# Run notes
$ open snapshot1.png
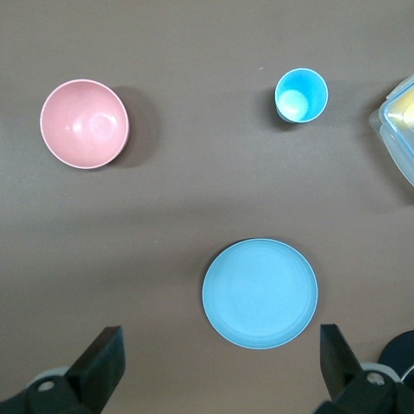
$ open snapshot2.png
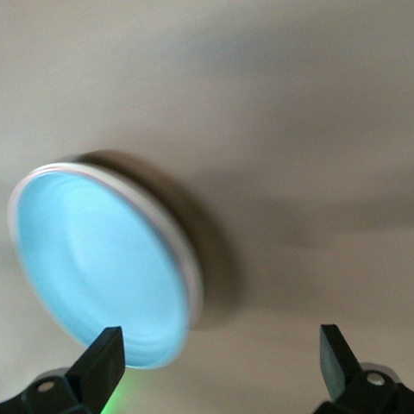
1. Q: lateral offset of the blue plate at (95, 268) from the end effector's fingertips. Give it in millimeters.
135 mm to the left to line up with the blue plate at (95, 268).
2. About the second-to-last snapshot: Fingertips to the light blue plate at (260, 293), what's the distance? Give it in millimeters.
Distance is 444 mm.
